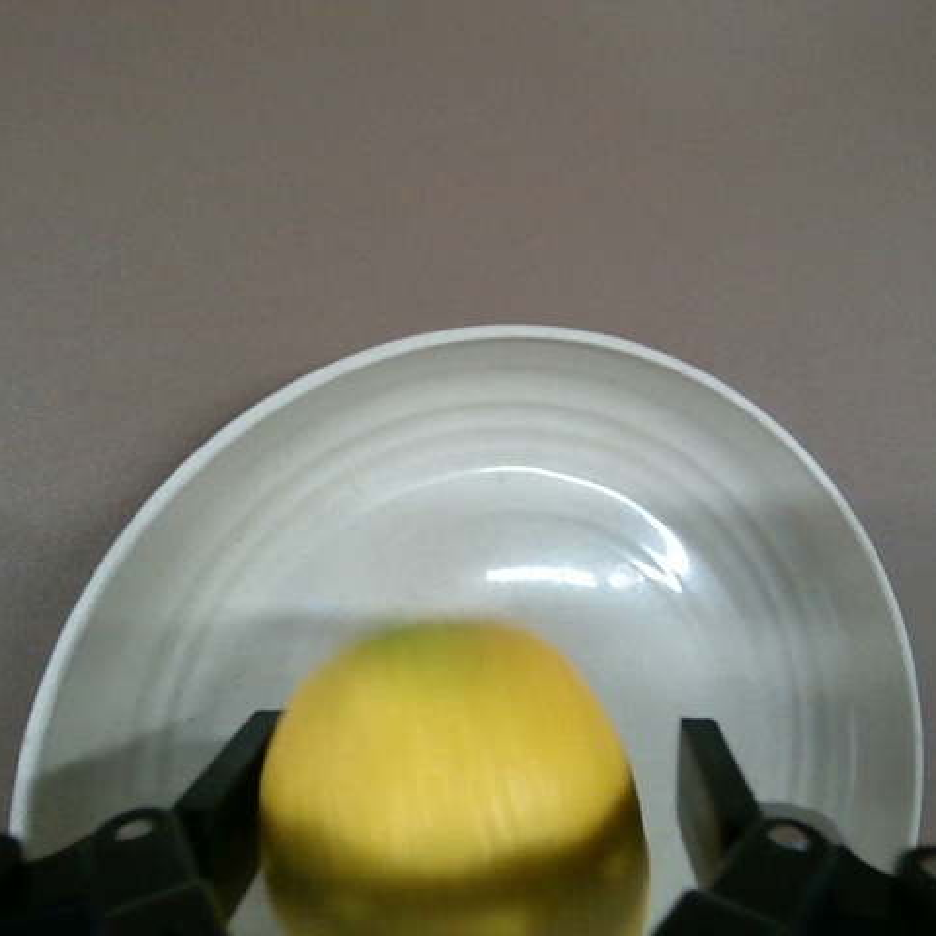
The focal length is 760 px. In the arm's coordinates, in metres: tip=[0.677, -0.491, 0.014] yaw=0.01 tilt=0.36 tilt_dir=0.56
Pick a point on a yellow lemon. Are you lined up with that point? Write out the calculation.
Yellow lemon: at (449, 782)
Going straight down, the gripper lands at: (485, 762)
Error right in the picture ≈ -0.017 m
Error up in the picture ≈ 0.009 m, after correcting for the viewing angle (in raw pixels, the point is below the landing spot)
Picture right, in the arm's axes = (cos(yaw), sin(yaw)) = (cos(0.01), sin(0.01)) = (1.000, 0.010)
Picture up, in the arm's axes = (-sin(yaw), cos(yaw)) = (-0.010, 1.000)
Move = error right · picture right + error up · picture up = -0.017 · (1.000, 0.010) + 0.009 · (-0.010, 1.000) = (-0.017, 0.009) m
New position = tip + move = (0.677, -0.491) + (-0.017, 0.009) = (0.660, -0.482) m
Distance to move = √((-0.017)² + 0.009²) = 0.019 m
Lined up (within 0.02 m)? 0.019 < 0.02, so yes
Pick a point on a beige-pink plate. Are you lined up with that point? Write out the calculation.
Beige-pink plate: at (488, 449)
Going straight down, the gripper lands at: (485, 762)
Error right in the picture ≈ 0.003 m
Error up in the picture ≈ 0.069 m
Picture right, in the arm's axes = (cos(yaw), sin(yaw)) = (cos(0.01), sin(0.01)) = (1.000, 0.010)
Picture up, in the arm's axes = (-sin(yaw), cos(yaw)) = (-0.010, 1.000)
Move = error right · picture right + error up · picture up = 0.003 · (1.000, 0.010) + 0.069 · (-0.010, 1.000) = (0.002, 0.069) m
New position = tip + move = (0.677, -0.491) + (0.002, 0.069) = (0.679, -0.422) m
Distance to move = √(0.002² + 0.069²) = 0.069 m
Lined up (within 0.02 m)? 0.069 ≥ 0.02, so no
